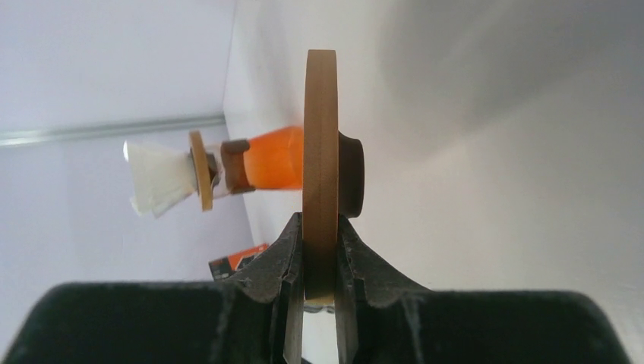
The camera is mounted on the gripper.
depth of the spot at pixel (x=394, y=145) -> Close to 25.9 cm.
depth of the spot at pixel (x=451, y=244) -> Close to 22.0 cm.
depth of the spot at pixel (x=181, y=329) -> Close to 3.0 cm.
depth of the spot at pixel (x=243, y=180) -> Close to 40.5 cm.
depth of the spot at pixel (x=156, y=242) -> Close to 91.2 cm.
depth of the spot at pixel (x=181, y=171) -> Close to 37.2 cm.
